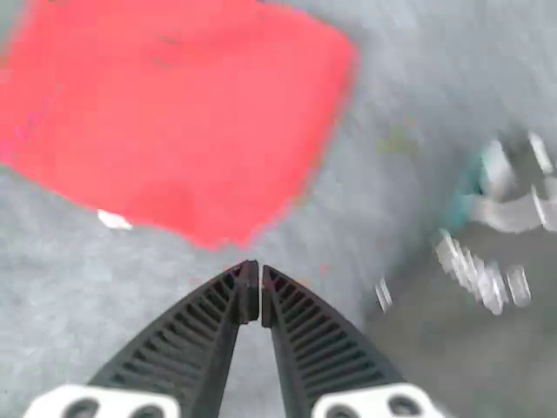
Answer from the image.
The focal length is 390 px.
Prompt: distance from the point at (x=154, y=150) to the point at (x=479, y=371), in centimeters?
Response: Roughly 25.0 centimeters.

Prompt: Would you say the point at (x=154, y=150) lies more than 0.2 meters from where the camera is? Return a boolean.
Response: true

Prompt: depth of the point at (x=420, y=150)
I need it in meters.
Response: 0.266 meters from the camera.

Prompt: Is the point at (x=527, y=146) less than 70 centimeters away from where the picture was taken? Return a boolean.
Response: true

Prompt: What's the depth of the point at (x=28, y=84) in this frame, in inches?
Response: Around 9.3 inches.

